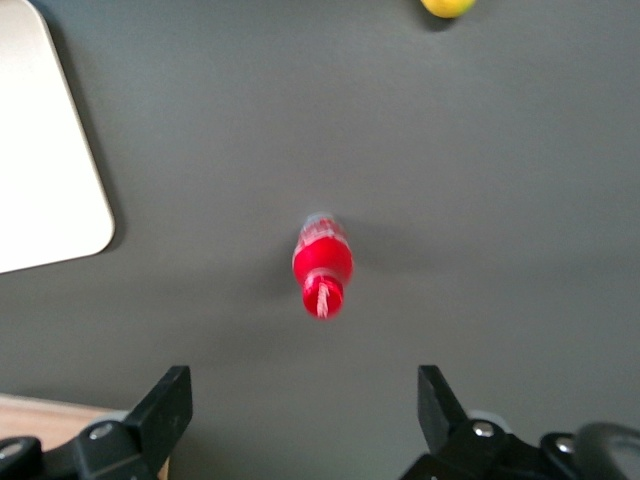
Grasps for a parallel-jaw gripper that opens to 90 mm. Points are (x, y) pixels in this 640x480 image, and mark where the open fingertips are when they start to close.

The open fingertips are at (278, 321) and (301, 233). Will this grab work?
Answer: No

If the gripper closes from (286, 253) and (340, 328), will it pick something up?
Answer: Yes

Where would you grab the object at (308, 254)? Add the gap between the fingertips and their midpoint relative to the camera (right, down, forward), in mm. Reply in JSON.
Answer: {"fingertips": [[291, 258], [352, 314]], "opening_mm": 66, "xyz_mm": [-1, 36, 299]}

